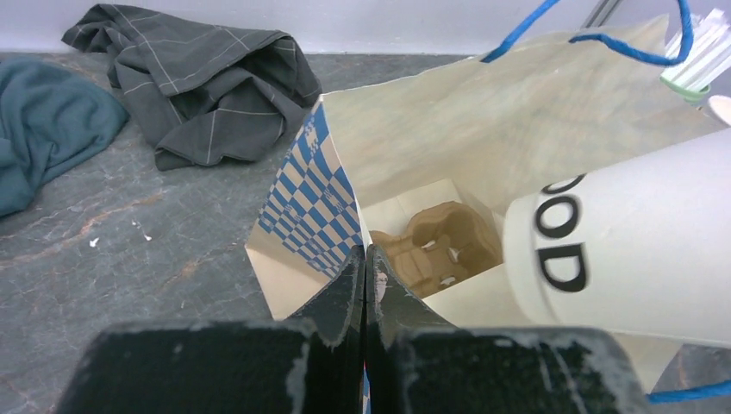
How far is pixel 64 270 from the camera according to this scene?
34.6 cm

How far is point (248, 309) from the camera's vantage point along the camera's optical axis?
362 mm

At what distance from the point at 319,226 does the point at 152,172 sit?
34.4cm

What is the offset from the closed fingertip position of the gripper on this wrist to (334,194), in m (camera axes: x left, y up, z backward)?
(0.014, 0.024, -0.006)

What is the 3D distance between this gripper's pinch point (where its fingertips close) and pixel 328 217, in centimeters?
2.9

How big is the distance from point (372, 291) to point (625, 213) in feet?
0.313

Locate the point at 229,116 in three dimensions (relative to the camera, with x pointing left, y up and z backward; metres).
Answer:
(0.171, 0.111, -0.447)

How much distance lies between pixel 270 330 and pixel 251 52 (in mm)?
466

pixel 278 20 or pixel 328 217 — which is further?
pixel 278 20

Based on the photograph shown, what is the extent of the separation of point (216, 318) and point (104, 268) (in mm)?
120

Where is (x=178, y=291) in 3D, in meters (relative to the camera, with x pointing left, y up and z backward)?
(0.187, -0.081, -0.357)

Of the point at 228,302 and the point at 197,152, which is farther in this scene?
the point at 197,152

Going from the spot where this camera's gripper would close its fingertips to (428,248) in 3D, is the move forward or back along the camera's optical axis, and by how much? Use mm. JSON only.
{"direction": "forward", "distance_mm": 235}

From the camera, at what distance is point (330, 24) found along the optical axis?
64.0 cm

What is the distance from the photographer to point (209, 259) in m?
0.383

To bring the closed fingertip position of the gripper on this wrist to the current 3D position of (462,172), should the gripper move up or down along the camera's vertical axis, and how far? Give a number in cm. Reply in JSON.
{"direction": "up", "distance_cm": 5.7}

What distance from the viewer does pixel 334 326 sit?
0.242 feet

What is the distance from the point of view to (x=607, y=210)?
133 millimetres

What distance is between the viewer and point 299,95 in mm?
507

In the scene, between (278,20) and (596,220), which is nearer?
(596,220)

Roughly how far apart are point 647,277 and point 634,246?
1.1 cm

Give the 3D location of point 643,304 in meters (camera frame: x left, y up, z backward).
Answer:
(-0.092, -0.032, -0.125)

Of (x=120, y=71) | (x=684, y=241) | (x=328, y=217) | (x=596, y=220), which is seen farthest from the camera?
(x=120, y=71)

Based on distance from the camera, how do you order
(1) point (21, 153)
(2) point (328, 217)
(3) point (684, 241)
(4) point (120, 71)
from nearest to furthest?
(3) point (684, 241)
(2) point (328, 217)
(1) point (21, 153)
(4) point (120, 71)

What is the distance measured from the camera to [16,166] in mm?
353

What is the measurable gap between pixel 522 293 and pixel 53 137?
49.1 centimetres

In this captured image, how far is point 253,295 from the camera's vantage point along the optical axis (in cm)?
37.1
